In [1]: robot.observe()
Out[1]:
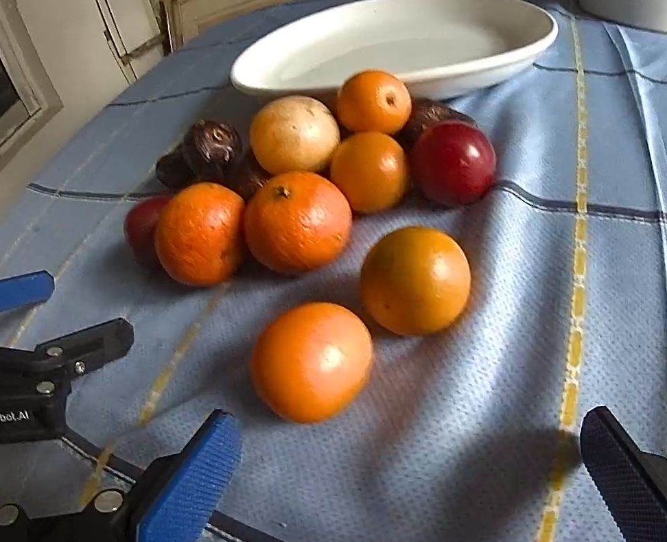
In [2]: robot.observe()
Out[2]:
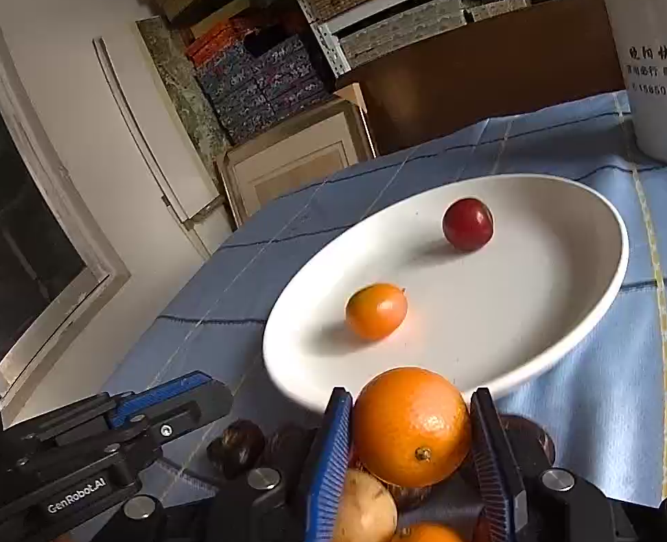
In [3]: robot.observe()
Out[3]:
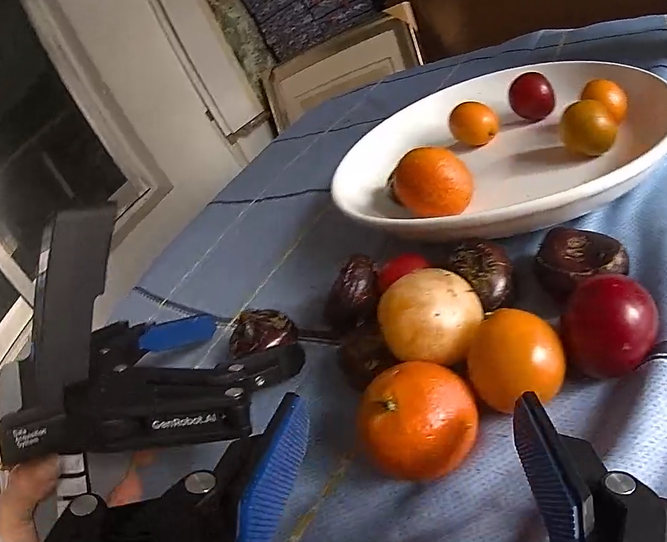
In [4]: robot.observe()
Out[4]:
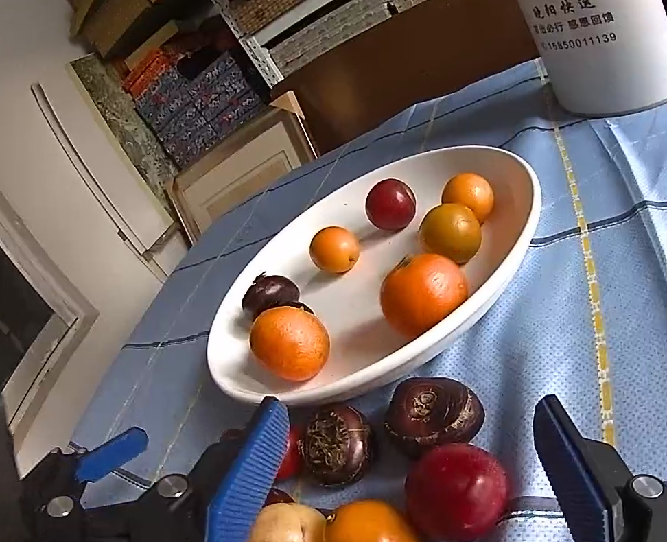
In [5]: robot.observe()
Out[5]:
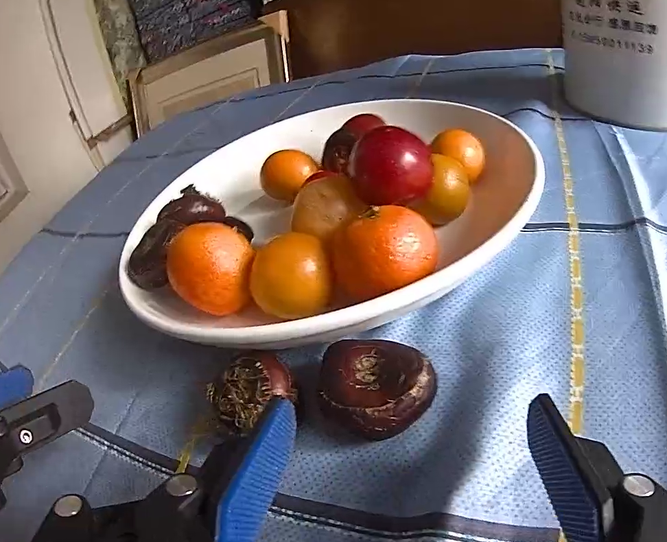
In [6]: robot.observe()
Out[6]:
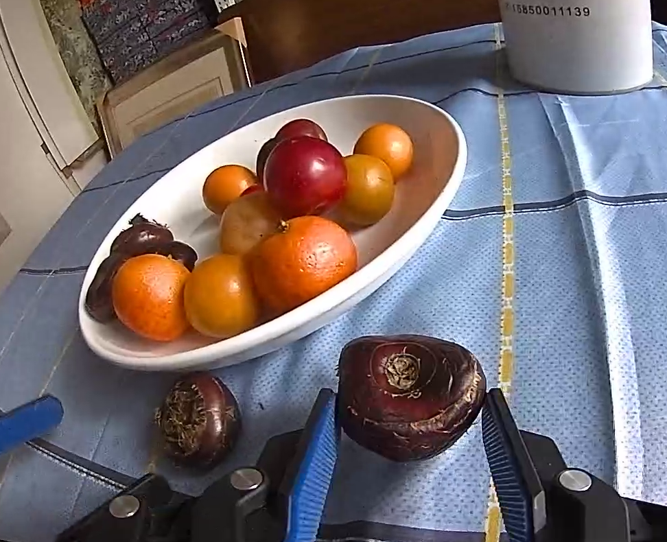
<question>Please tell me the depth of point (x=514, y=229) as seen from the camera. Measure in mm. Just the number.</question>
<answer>196</answer>
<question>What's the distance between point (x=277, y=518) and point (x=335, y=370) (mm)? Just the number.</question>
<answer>108</answer>
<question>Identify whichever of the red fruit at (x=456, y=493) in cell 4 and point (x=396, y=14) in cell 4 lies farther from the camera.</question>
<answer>point (x=396, y=14) in cell 4</answer>
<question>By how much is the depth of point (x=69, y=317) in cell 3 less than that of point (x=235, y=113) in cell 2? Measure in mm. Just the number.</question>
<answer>1438</answer>
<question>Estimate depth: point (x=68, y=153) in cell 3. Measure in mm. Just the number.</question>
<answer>1246</answer>
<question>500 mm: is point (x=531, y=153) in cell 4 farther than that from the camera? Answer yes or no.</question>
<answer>no</answer>
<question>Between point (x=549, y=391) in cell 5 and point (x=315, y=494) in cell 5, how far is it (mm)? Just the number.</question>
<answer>96</answer>
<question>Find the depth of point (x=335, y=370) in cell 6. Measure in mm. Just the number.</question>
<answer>176</answer>
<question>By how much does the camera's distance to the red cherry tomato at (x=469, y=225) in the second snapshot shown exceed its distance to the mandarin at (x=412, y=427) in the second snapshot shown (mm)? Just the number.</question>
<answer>200</answer>
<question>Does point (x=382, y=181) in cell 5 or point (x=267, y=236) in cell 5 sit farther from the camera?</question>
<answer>point (x=267, y=236) in cell 5</answer>
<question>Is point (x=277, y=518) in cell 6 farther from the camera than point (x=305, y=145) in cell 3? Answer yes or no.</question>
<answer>no</answer>
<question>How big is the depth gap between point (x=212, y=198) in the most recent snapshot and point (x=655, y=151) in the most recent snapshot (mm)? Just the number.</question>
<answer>79</answer>
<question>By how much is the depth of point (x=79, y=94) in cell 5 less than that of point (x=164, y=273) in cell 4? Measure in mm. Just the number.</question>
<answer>354</answer>
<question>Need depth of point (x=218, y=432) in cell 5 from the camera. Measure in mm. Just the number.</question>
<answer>171</answer>
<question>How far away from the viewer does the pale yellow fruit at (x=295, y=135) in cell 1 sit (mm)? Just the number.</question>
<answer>184</answer>
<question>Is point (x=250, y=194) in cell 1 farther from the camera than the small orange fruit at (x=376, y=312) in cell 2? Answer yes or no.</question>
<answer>no</answer>
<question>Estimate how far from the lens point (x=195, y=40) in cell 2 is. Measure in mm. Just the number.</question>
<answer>1489</answer>
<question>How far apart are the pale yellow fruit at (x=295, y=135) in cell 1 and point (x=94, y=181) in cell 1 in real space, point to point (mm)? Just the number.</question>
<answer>282</answer>
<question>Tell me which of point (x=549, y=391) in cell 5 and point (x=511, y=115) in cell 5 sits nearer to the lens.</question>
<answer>point (x=549, y=391) in cell 5</answer>
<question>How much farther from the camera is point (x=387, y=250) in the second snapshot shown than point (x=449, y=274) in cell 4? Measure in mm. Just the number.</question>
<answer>176</answer>
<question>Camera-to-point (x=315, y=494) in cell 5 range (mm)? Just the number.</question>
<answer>138</answer>
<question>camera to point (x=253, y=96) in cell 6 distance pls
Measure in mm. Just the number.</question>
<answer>562</answer>
